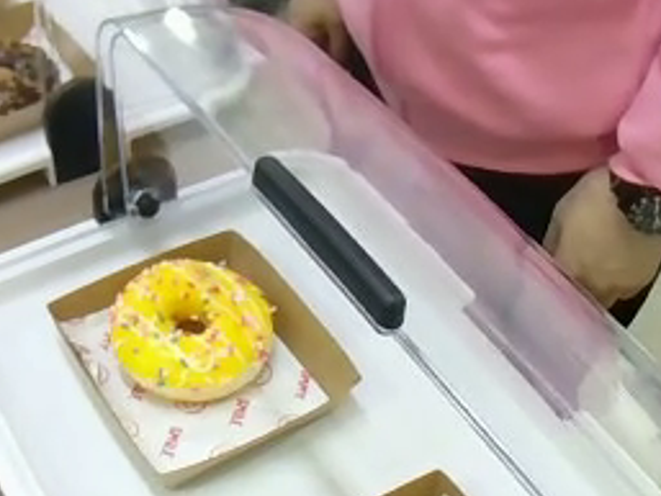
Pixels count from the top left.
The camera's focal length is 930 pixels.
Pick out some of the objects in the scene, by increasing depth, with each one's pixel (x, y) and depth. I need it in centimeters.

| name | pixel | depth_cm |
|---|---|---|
| yellow donut | [181, 330] | 53.3 |
| brown cardboard box | [299, 330] | 54.9 |

